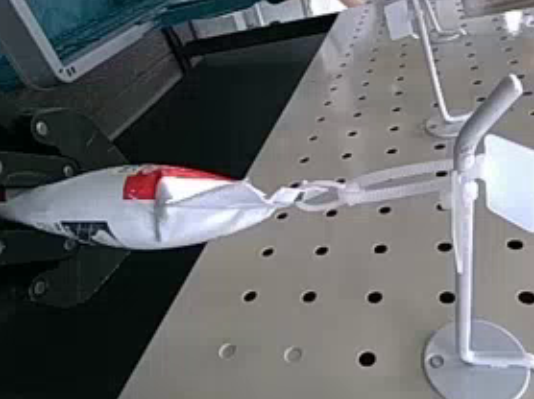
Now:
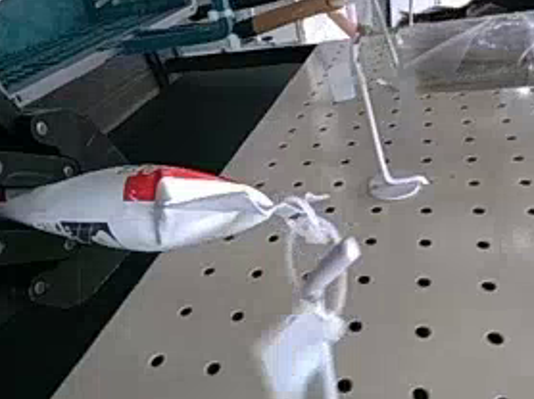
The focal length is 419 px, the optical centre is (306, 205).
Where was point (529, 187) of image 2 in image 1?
out of view
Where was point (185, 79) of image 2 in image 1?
[208, 61]
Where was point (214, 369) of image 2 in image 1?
[307, 298]
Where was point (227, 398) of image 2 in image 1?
[329, 319]
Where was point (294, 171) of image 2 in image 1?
[346, 122]
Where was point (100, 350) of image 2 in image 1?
[189, 292]
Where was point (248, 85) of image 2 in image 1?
[273, 59]
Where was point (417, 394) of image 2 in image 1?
[524, 297]
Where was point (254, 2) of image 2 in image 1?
out of view
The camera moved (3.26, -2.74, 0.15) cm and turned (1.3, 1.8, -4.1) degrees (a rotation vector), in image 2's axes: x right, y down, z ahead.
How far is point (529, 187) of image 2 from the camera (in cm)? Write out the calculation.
In image 1: out of view, so can't triangulate
Estimated depth ~ 24.8 cm
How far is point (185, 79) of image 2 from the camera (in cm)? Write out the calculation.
In image 1: (208, 61)
Lens distortion: small
Corrected for the turn = (208, 61) rotated by (-1.3, -1.8, 4.1) degrees = (205, 63)
Parallax in x = 205 - 185 = 20 px
Pixels from centre = 205 - 306 = -101 px
Depth = (focal length * move right - pixels from centre * move ahead) / parallax = (419 * 3.26 - (-101) * 0.15) / 20 = (1365.94 - (-15.15)) / 20 = 1381.09 / 20 = 69.1 cm
